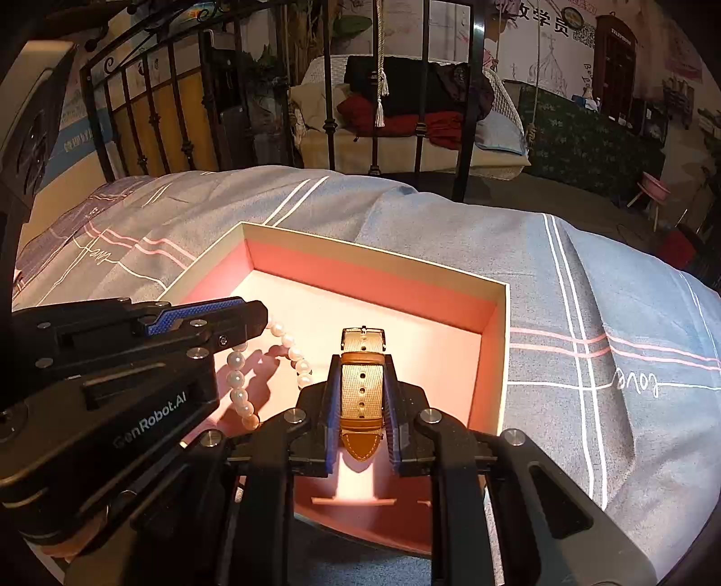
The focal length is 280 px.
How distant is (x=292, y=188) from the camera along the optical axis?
0.304 meters

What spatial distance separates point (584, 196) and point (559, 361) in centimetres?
240.2

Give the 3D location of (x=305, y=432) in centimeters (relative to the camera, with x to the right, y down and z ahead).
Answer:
(-1.6, 4.2, 7.4)

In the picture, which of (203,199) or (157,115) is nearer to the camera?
(203,199)

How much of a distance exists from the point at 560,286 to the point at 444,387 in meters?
0.162

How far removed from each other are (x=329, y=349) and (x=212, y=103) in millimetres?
776

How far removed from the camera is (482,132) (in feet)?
3.395

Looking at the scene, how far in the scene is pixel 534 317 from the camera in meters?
0.190

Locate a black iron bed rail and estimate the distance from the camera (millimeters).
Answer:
(472, 92), 494 millimeters

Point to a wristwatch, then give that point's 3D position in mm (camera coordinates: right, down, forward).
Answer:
[363, 388], at (2, 39, 106)

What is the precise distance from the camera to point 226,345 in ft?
0.346

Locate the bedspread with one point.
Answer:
(609, 361)

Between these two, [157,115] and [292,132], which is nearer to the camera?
[157,115]

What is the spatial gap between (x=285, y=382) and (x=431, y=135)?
1.179 meters

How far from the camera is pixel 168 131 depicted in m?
0.597

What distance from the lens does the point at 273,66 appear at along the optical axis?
4.711 ft

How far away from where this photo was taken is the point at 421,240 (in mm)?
255

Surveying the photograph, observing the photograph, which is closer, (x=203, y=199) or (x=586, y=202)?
(x=203, y=199)

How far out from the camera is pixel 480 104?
1.056 meters

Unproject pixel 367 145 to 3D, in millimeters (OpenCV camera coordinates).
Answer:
(35, -600, 1032)
